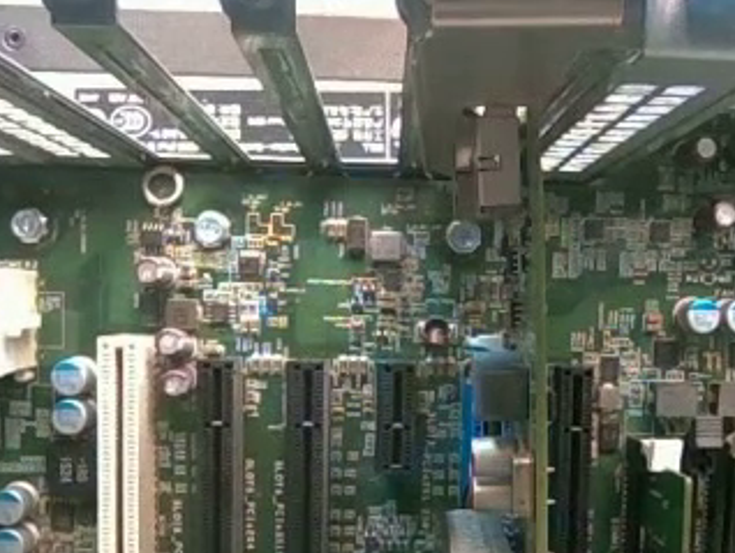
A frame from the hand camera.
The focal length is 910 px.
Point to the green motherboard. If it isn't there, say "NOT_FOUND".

308,274

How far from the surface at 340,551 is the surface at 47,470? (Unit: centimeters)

about 7.1 centimeters

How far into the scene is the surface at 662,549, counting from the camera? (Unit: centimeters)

about 19.0 centimeters

